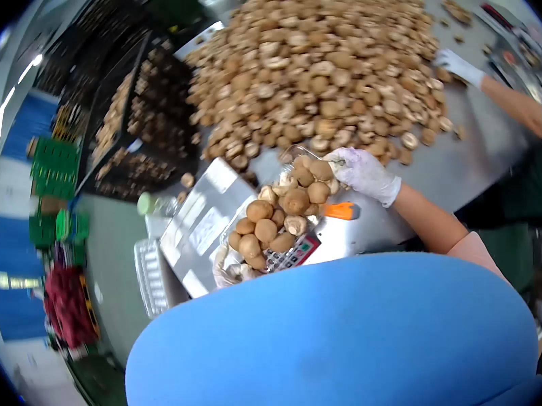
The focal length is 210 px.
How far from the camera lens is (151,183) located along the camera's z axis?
618 millimetres

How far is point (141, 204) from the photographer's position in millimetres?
519

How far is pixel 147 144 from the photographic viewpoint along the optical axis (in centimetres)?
46.0

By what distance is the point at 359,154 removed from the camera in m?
0.310

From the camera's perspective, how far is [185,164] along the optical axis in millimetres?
628

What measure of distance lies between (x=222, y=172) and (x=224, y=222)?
0.113m

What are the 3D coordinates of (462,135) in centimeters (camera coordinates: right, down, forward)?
(49.8, -17.9, 34.7)

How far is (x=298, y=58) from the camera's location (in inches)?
14.47

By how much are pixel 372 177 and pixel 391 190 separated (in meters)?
0.038

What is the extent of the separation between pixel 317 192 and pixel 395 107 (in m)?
0.271

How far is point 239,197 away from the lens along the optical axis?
440 millimetres

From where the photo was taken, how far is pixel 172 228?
492 millimetres

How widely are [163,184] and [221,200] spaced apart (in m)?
0.335

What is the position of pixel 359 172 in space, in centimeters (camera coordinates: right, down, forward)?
(14.1, -5.0, 31.1)

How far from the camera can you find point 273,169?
529 millimetres

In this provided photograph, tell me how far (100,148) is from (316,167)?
705mm

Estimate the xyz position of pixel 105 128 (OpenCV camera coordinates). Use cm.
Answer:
(-57.4, -25.9, 51.8)

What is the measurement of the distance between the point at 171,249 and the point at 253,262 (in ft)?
0.841
